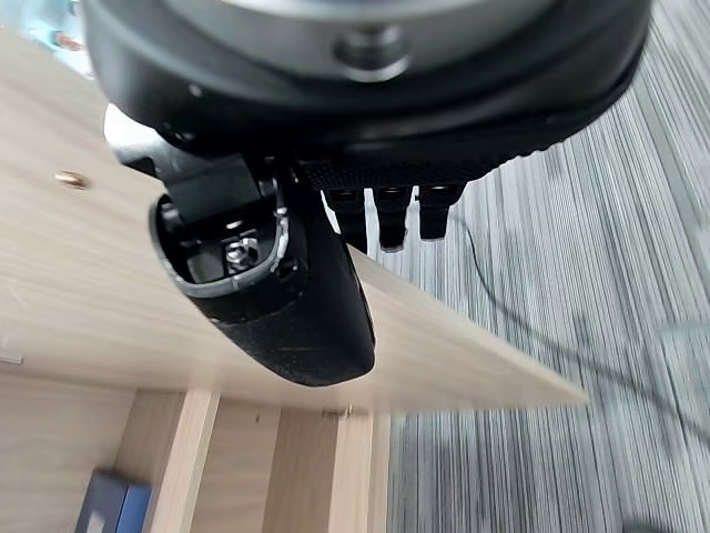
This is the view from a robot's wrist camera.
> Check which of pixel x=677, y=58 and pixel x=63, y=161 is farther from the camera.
pixel x=677, y=58
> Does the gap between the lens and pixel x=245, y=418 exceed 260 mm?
yes
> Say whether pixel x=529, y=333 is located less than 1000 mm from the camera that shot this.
yes
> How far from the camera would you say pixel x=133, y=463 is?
516 mm
